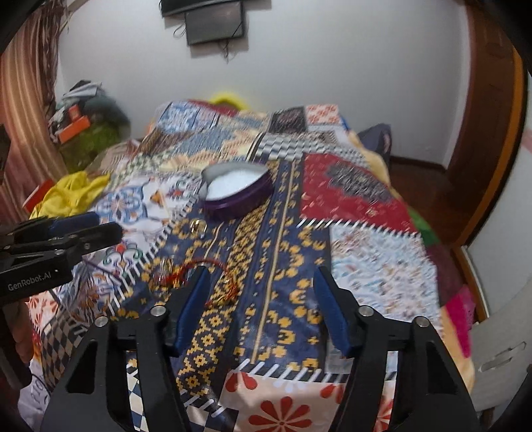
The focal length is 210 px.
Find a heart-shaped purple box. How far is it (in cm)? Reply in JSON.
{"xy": [235, 206], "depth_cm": 23.7}
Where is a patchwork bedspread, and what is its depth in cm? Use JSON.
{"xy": [261, 363], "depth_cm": 11.8}
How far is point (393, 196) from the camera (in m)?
0.256
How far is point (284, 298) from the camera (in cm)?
15.9
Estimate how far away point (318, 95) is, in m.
1.220
